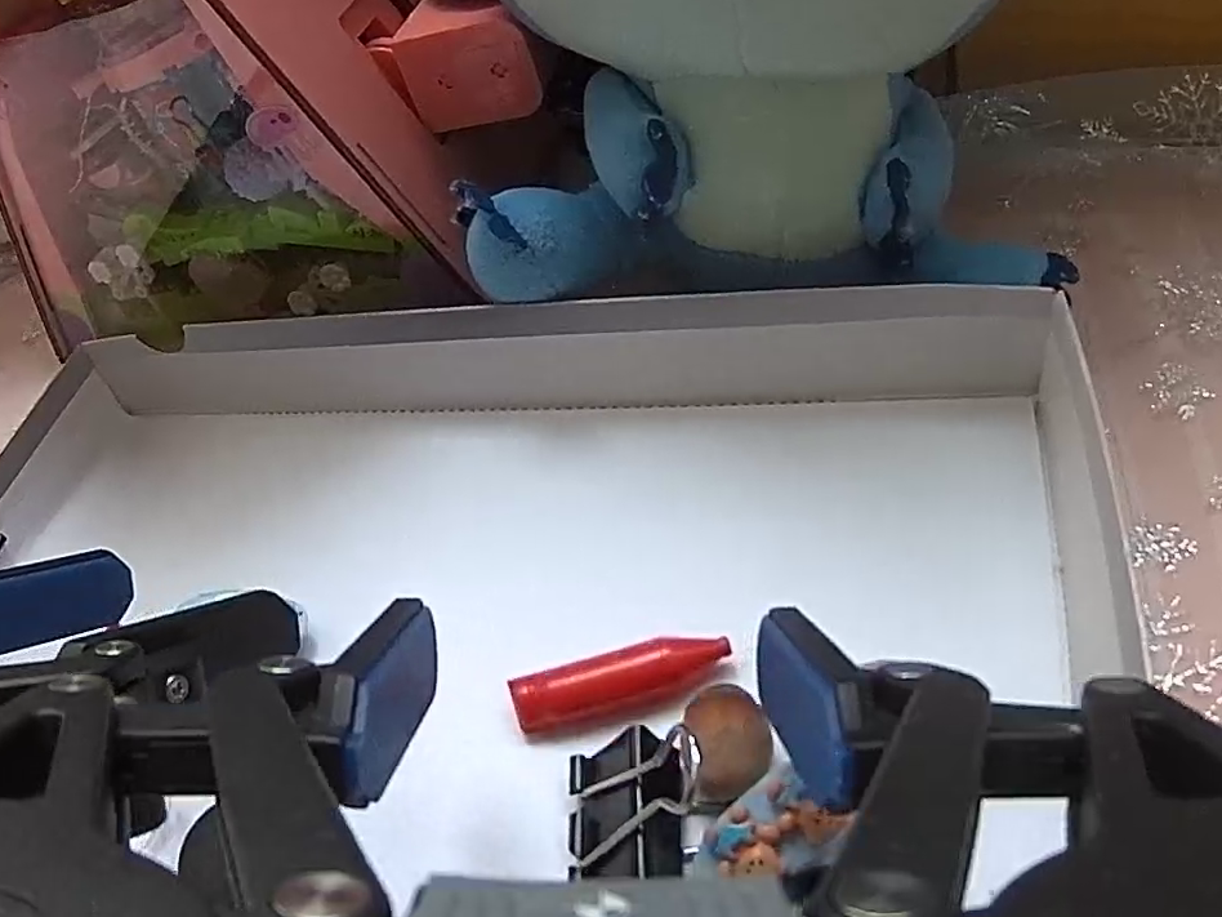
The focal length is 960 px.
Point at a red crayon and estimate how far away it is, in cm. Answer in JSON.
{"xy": [619, 682], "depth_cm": 18.6}
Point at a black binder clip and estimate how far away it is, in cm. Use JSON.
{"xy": [628, 805], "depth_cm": 16.4}
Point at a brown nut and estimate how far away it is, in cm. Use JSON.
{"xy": [728, 737], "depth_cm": 16.4}
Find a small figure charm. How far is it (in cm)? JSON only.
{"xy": [767, 831], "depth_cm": 15.3}
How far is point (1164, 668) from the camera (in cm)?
16.5
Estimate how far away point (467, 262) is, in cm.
24.7
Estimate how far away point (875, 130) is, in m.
0.221
